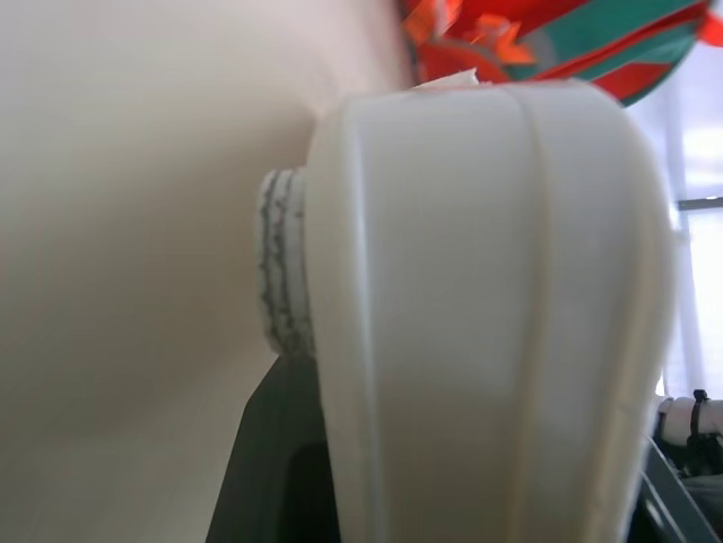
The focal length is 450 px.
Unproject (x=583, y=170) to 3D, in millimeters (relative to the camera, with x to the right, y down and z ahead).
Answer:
(27, -13, 54)

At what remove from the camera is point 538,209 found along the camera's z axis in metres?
0.05

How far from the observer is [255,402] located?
0.222 ft

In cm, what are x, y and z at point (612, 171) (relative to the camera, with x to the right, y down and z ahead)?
(3.1, -1.2, 5.4)

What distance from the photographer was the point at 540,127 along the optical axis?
0.186ft

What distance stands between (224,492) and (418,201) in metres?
0.04

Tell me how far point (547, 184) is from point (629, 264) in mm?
14

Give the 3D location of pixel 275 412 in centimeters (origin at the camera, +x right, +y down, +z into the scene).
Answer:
(-1.2, 2.0, 6.4)

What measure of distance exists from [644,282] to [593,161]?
0.052 feet

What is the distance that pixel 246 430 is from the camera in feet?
0.21

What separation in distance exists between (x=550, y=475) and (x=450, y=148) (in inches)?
1.76

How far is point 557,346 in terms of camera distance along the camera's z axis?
0.06 meters

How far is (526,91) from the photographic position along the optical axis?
0.202ft

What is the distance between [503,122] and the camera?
0.189 ft

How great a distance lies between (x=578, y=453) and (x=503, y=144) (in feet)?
0.14

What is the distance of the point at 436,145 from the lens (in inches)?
2.21

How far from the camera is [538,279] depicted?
0.05 meters
